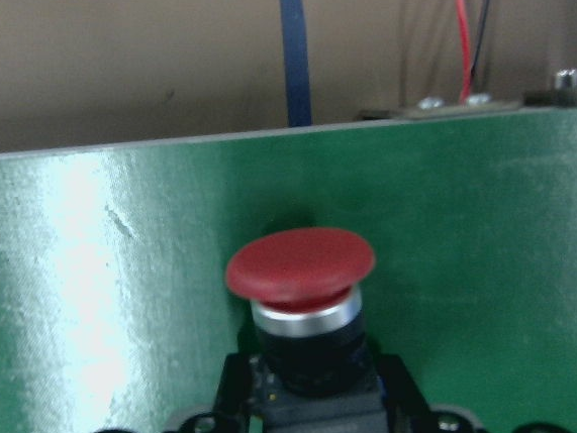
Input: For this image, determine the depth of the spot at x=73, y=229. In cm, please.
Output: Roughly 14.5 centimetres from the viewpoint.
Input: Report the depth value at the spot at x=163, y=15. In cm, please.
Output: It's 19.6 centimetres away.
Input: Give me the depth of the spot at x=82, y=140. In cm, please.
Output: It's 20.9 centimetres away.
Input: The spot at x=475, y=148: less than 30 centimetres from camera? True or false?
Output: true
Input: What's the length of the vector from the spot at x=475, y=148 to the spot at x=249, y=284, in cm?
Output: It's about 7.8 centimetres.
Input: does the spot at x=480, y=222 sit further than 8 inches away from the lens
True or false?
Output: false
